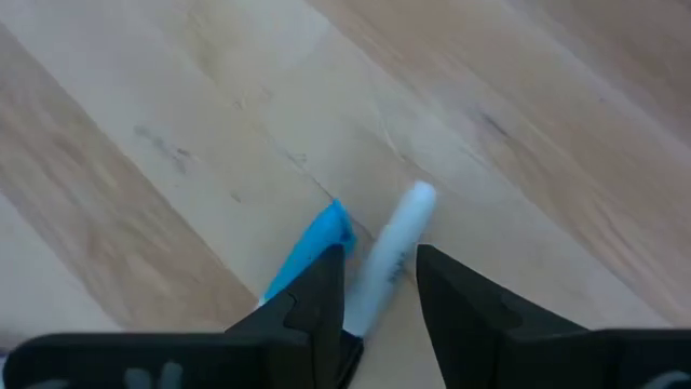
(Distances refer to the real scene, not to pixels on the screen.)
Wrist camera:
Any idea how far the spot at pixel 146,296 is from the spot at pixel 170,148?
5.5 cm
how far between the spot at pixel 279,213 and the spot at pixel 567,260
9.4 cm
Give me the range from the camera to the spot at pixel 170,148.
12.8 cm
